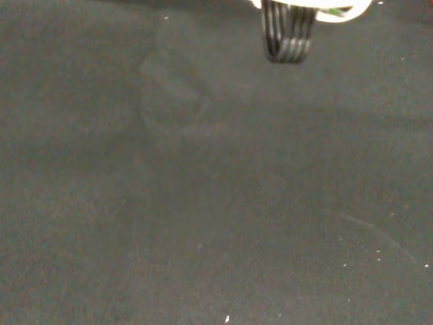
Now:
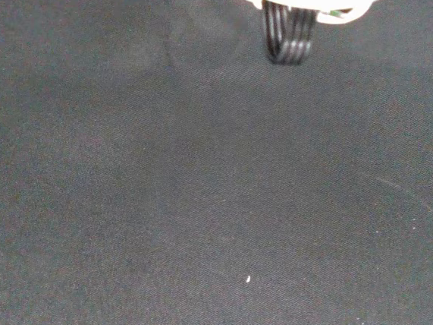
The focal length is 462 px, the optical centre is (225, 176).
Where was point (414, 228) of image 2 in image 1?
[379, 259]
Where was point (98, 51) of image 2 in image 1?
[77, 118]
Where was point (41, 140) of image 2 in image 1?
[27, 203]
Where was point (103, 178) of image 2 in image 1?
[86, 233]
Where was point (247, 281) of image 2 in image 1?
[226, 321]
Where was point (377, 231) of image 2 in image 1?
[344, 264]
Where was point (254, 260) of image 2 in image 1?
[231, 300]
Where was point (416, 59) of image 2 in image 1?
[366, 105]
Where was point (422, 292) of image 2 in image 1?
[393, 321]
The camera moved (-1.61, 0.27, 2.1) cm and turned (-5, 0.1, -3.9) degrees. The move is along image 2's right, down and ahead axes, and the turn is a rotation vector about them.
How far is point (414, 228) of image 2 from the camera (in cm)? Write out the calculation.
Match in image 1: (379, 259)
Lens distortion: small
Corrected for the turn = (379, 259) rotated by (5, -0.1, 3.9) degrees = (372, 228)
Disparity in x = 372 − 414 = -42 px
Pixels from centre = 372 − 225 = 147 px
Depth = (focal length × move right − pixels from centre × move ahead) / disparity = (462 × (-1.61) − 147 × 2.1) / (-42) = (-743.82 − 308.7) / (-42) = -1052.52 / (-42) = 25.1 cm
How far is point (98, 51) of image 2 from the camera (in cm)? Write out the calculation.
Match in image 1: (77, 118)
Lens distortion: small
Corrected for the turn = (77, 118) rotated by (5, -0.1, 3.9) degrees = (79, 66)
Disparity in x = 79 − 98 = -19 px
Pixels from centre = 79 − 225 = -146 px
Depth = (focal length × move right − pixels from centre × move ahead) / disparity = (462 × (-1.61) − (-146) × 2.1) / (-19) = (-743.82 − (-306.6)) / (-19) = -437.22 / (-19) = 23.0 cm
